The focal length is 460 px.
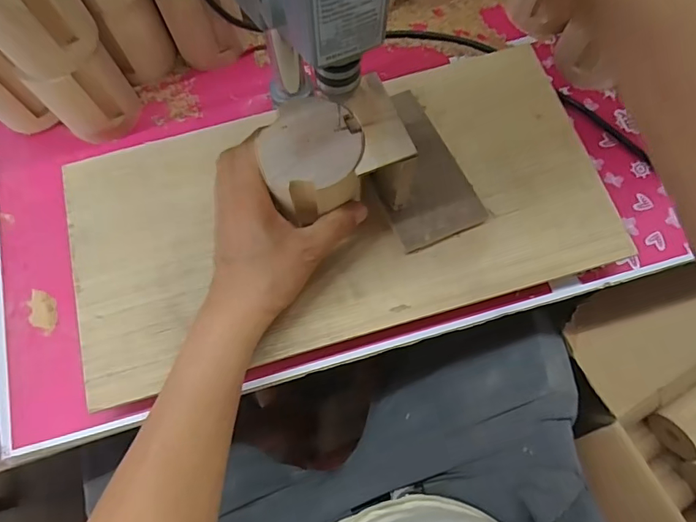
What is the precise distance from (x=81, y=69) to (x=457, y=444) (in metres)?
0.51

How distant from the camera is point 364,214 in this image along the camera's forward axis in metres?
0.38

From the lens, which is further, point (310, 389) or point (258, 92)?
point (310, 389)

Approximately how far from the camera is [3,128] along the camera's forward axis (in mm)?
484

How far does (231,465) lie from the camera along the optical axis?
52.0 cm

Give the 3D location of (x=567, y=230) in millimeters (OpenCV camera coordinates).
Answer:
(199, -28, 429)

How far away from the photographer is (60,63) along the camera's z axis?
38.0cm

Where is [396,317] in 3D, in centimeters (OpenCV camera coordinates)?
(4.2, 4.9, 40.3)

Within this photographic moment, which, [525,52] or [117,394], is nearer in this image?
[117,394]

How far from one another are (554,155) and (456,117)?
3.93 inches

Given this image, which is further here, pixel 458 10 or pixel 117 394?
pixel 458 10

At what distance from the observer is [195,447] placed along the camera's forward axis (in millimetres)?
304

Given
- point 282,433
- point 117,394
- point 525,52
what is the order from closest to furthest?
1. point 117,394
2. point 525,52
3. point 282,433

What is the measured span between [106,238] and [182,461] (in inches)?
9.08

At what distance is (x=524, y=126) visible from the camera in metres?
0.46

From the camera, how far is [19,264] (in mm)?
447

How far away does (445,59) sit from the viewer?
506 millimetres

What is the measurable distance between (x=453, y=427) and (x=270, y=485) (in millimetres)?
214

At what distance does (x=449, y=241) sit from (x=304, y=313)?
0.15 meters

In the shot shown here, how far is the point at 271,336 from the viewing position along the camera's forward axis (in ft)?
1.30

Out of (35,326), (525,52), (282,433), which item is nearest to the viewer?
(35,326)

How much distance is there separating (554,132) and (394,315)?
9.29 inches

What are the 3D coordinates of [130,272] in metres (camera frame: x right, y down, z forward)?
(-0.199, 0.011, 0.413)
